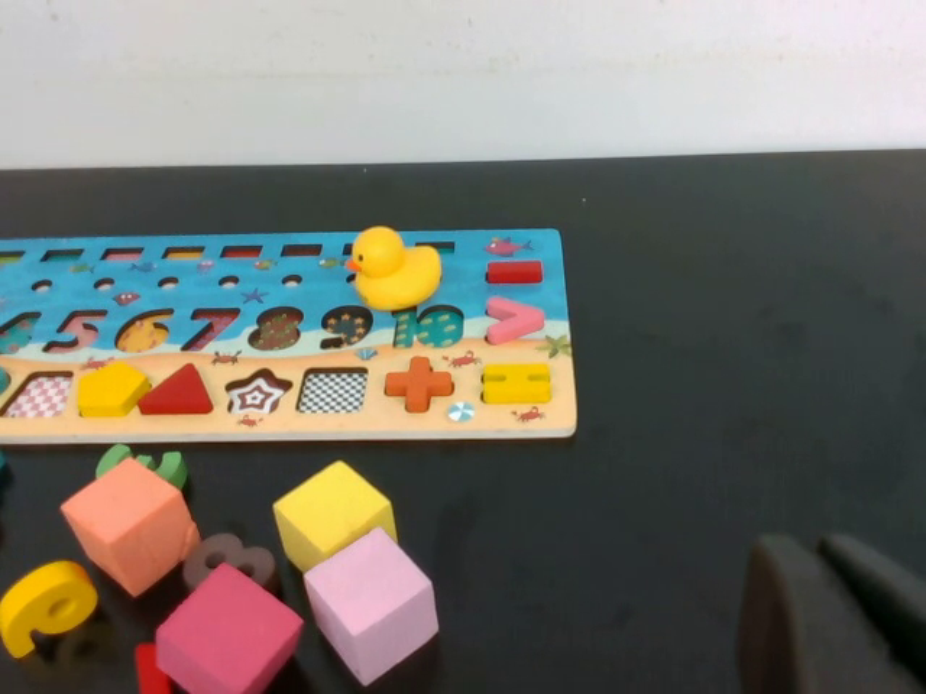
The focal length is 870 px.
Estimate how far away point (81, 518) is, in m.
0.314
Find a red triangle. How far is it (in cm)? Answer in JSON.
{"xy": [181, 393], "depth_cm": 39.9}
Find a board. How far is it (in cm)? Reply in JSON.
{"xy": [265, 324], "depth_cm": 44.5}
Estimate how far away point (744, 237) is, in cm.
50.4
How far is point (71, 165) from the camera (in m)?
0.606
